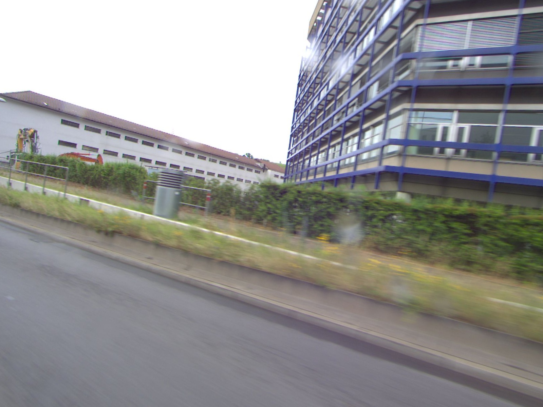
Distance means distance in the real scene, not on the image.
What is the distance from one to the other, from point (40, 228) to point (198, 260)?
6.78 m

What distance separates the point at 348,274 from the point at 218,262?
8.09ft

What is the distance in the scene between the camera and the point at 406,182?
608 inches

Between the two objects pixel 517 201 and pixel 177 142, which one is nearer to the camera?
pixel 517 201

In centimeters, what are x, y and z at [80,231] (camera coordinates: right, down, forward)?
(-514, 74, 940)

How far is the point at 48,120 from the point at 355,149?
5303cm

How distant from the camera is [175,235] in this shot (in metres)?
8.29

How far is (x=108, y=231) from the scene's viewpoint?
28.0 feet

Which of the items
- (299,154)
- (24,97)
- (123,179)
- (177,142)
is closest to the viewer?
(123,179)

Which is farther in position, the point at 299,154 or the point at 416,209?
the point at 299,154

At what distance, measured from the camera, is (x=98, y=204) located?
12442mm

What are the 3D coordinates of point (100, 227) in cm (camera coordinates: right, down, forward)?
(-431, 60, 879)

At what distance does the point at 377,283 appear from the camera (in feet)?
18.2

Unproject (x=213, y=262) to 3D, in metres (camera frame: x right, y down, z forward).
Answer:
(-1.10, 1.10, 6.52)

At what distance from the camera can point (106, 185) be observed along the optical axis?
22.2 metres

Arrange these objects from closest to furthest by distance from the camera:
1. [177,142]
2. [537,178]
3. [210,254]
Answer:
[210,254] → [537,178] → [177,142]

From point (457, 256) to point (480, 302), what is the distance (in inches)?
242

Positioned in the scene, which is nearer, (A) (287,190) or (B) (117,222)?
(B) (117,222)

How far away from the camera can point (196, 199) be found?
17151 millimetres

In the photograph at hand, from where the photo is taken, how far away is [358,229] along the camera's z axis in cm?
1195

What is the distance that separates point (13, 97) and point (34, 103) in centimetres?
264

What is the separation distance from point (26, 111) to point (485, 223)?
6289 cm

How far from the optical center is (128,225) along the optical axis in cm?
897
